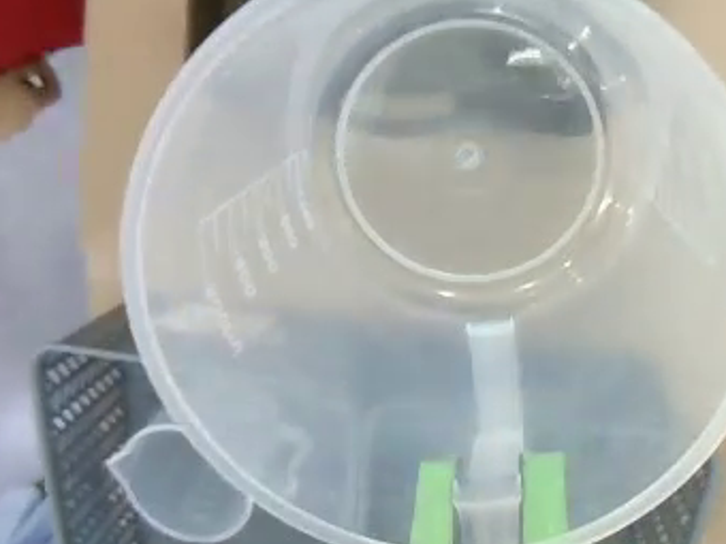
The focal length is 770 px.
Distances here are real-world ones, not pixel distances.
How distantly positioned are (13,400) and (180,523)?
4.924 feet

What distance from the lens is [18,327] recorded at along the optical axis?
174.5 cm

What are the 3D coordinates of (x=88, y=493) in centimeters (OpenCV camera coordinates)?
(-21.9, 17.2, 57.0)

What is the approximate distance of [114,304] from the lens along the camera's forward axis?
0.605 metres

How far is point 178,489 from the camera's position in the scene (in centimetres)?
53.9

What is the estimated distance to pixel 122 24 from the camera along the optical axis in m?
0.533

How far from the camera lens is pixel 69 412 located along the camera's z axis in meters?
0.530

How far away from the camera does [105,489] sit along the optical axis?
59.7 cm

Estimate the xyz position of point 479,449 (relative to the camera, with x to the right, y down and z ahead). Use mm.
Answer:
(21, 33, 139)

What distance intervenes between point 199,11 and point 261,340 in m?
0.409

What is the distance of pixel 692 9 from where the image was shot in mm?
467

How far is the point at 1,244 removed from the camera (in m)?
1.688

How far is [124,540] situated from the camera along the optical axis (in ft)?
2.105

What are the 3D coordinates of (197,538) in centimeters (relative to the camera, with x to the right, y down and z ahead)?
(-11.8, 18.5, 51.4)

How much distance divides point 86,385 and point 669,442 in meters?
0.512

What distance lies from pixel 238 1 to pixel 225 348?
0.436 m
